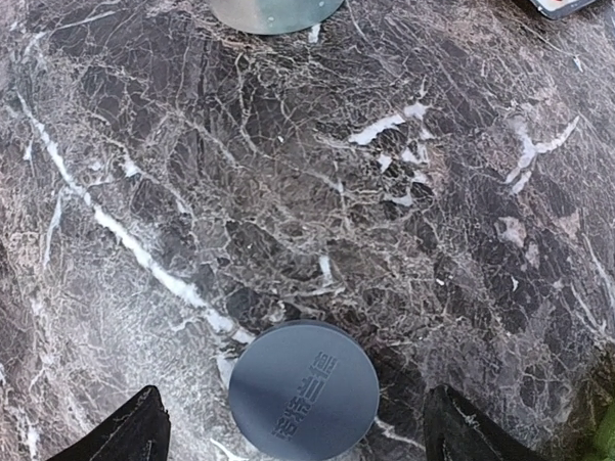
Which is further off, the surface at (462, 19) or the surface at (107, 404)?
the surface at (462, 19)

Camera-to-surface at (121, 249) range? Report lengths in m.
about 0.133 m

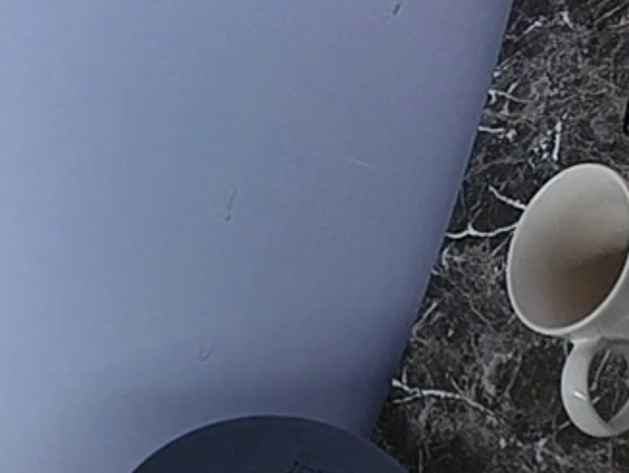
Which is further off, the surface at (370, 172) or the surface at (622, 358)?
the surface at (370, 172)

Camera-to-surface at (220, 385) range? Report lengths in m.
about 0.651 m

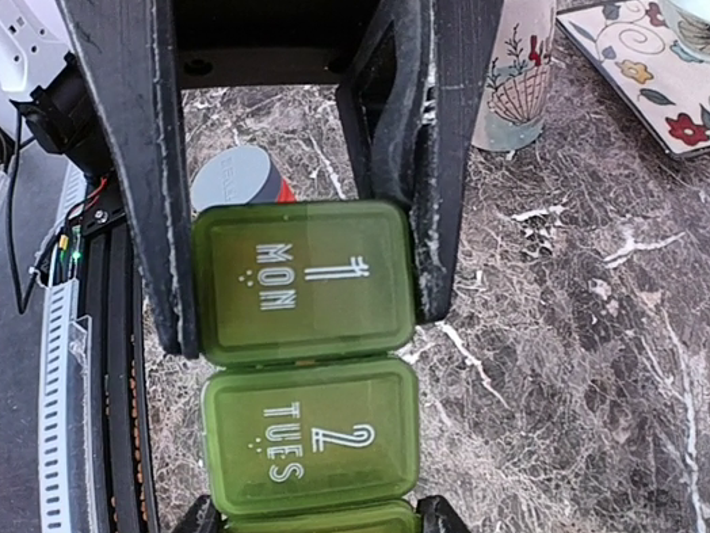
Which is further off, the surface at (554, 250) or the surface at (347, 289)?
the surface at (554, 250)

Camera-to-surface at (370, 293) range? Report lengths in m.
about 0.084 m

